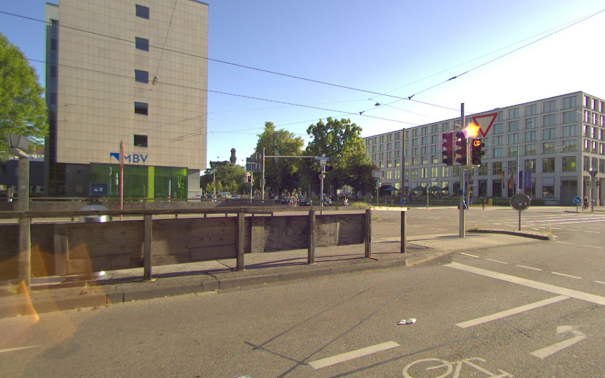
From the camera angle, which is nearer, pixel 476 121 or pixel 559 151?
pixel 476 121

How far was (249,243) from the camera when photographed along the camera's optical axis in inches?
232

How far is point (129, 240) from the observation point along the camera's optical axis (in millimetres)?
5006

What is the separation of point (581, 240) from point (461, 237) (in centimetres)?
391

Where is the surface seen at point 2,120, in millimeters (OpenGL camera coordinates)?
(-21497, 4737, -24678)

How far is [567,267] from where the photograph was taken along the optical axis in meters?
6.82

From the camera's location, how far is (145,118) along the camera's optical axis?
119 ft

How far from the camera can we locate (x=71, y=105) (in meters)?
33.3

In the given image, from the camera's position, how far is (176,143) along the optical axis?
37.9m

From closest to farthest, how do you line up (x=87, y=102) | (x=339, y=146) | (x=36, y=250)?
(x=36, y=250) → (x=87, y=102) → (x=339, y=146)

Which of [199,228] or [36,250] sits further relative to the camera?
[199,228]

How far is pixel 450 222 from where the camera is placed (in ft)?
55.7

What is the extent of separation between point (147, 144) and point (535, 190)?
3146 inches

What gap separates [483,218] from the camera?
19765 millimetres

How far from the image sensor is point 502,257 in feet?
25.8

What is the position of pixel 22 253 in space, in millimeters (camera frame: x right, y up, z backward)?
(-3555, -790, -4339)

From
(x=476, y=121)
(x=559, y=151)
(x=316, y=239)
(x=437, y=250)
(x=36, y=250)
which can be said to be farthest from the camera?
(x=559, y=151)

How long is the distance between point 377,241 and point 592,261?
16.1 ft

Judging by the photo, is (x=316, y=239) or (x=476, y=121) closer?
(x=316, y=239)

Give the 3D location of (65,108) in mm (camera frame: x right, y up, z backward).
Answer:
(-22849, 7456, -33022)

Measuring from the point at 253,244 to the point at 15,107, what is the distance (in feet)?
96.5

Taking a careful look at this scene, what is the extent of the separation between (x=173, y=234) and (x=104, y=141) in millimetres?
34761

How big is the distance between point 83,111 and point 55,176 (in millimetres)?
15580
